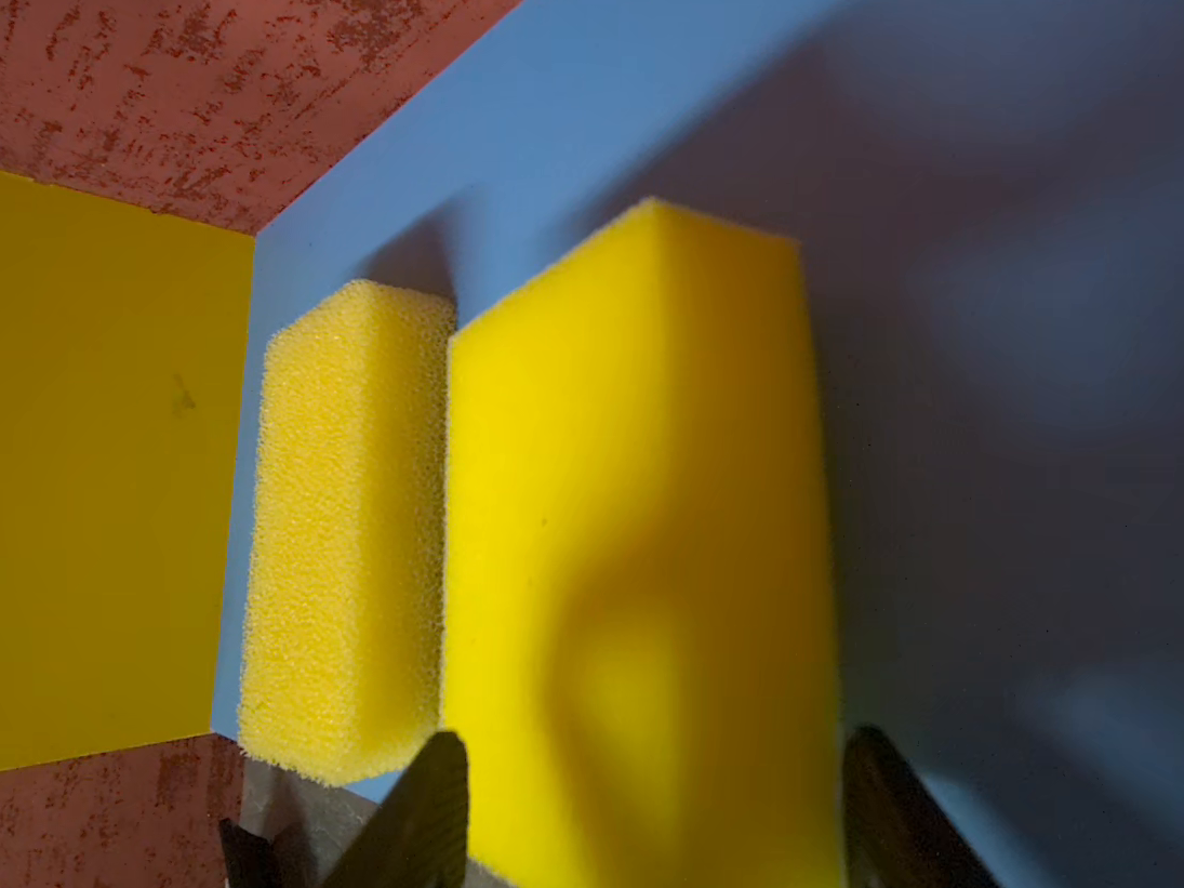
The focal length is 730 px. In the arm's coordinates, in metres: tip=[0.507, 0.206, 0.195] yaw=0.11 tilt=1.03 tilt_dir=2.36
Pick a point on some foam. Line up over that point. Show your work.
Foam: at (629, 515)
Where the gripper would land: (632, 773)
Offset right in the image ≈ 0.002 m
Offset up in the image ≈ 0.031 m
Image right, in the arm's axes = (cos(yaw), sin(yaw)) = (cos(0.11), sin(0.11)) = (0.994, 0.110)
Image up, in the arm's axes = (-sin(yaw), cos(yaw)) = (-0.110, 0.994)
Move = offset right × image right + offset up × image up = 0.002 × (0.994, 0.110) + 0.031 × (-0.110, 0.994) = (-0.001, 0.031) m
Goal = tip + move = (0.507, 0.206) + (-0.001, 0.031) = (0.506, 0.237) m
Length of the move = √((-0.001)² + 0.031²) = 0.031 m
Lined up before moving (within 0.02 m)? 0.031 ≥ 0.02, so no
